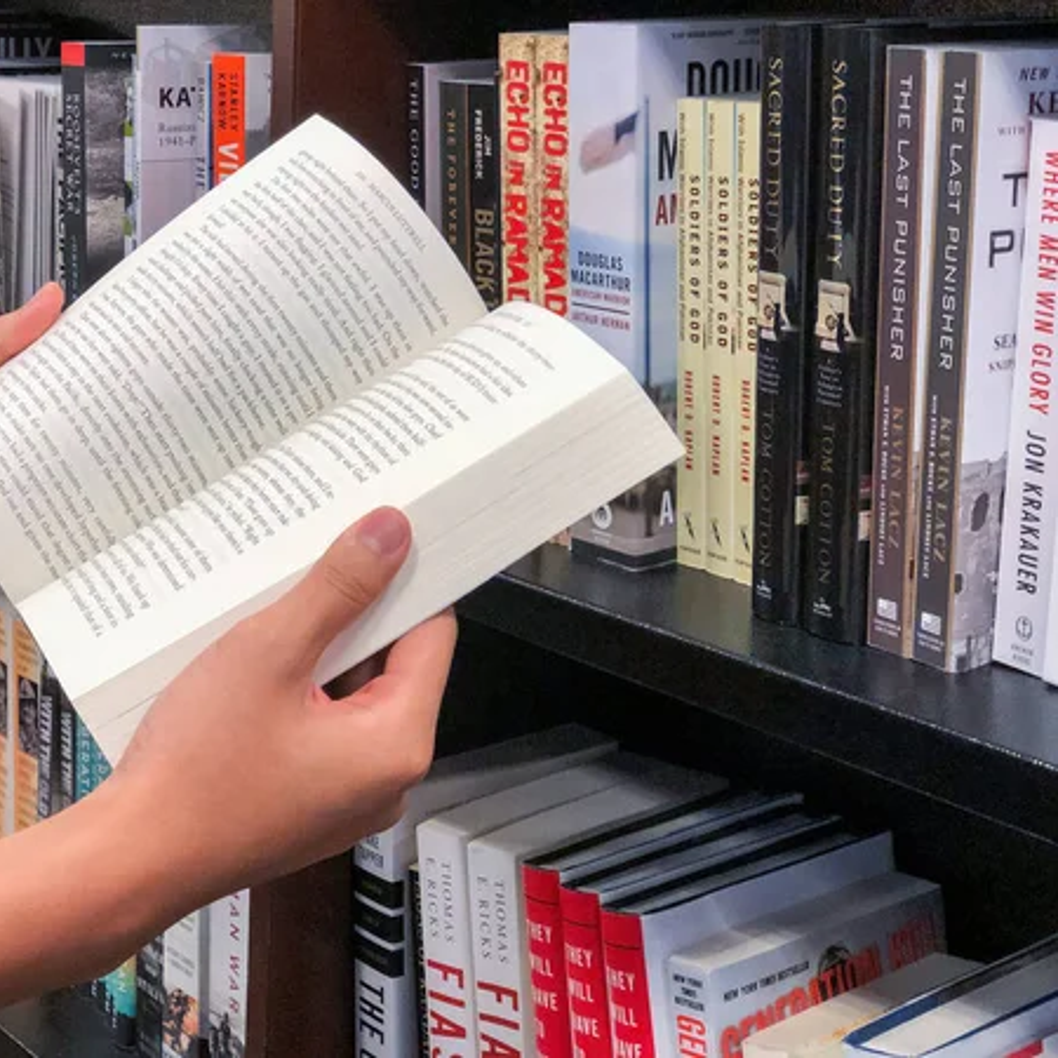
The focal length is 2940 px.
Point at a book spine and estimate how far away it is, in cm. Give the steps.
Position in the image: (946, 358)
Endpoints: (932, 664), (960, 52)
Size in pixels = sqrt((960 - 932)**2 + (664 - 52)**2) = 613 px
Actual size ~ 23.0 cm
Depth = focal length * actual size / size in pixels = 2940 * 23.0 / 613 = 110.3 cm
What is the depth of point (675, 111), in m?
1.208
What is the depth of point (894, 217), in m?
1.107
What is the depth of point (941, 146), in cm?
108.8
